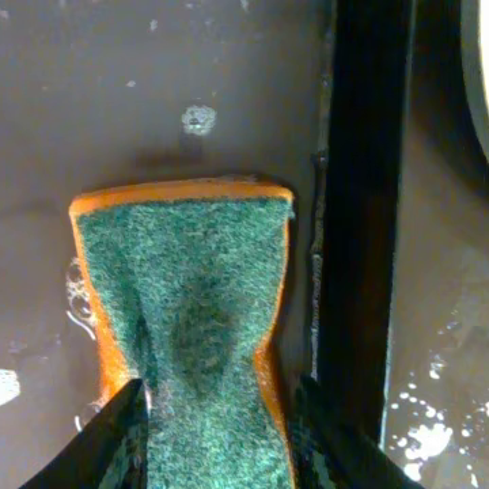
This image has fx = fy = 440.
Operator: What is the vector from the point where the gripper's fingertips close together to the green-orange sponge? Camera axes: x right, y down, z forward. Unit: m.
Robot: (-0.008, -0.022, 0.023)
